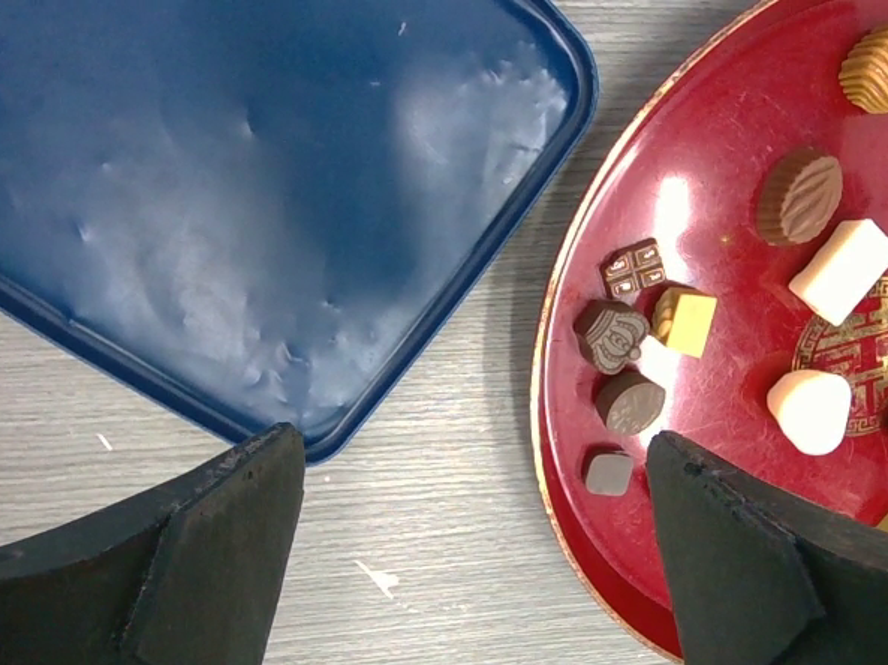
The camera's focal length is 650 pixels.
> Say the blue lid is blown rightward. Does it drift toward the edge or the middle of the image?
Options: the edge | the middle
the middle
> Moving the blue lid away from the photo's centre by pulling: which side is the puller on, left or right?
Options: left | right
left
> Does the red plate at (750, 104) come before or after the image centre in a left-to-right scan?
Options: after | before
after
